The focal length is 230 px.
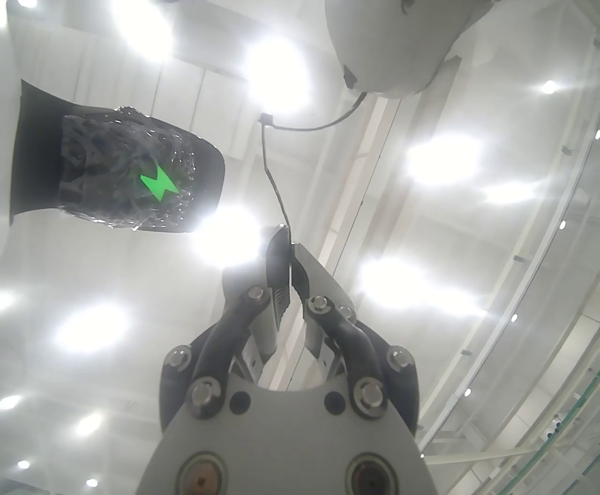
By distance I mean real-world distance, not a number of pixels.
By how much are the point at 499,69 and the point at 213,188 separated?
218.77 inches

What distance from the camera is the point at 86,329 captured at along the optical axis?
3.543m

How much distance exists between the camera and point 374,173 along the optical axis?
4.559 metres

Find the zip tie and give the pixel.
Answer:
(274, 183)

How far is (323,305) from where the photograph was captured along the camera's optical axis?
0.089 meters

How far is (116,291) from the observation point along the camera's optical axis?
3.588 m

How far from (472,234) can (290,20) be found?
480.1 cm

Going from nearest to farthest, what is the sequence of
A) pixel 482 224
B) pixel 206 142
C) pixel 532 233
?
pixel 206 142 < pixel 532 233 < pixel 482 224

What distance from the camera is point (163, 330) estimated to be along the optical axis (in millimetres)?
3962

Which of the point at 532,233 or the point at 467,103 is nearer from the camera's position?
the point at 532,233

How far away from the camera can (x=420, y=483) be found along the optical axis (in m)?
0.046

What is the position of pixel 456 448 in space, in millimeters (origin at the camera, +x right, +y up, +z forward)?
(3118, -3806, 3864)

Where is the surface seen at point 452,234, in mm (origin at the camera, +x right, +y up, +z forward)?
(2717, 223, 3721)

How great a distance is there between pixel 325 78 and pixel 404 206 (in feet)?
9.303

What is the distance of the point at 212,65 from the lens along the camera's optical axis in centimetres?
361.9

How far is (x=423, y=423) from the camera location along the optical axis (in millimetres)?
3790

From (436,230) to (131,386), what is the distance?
6.198 m

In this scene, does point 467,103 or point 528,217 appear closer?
point 528,217
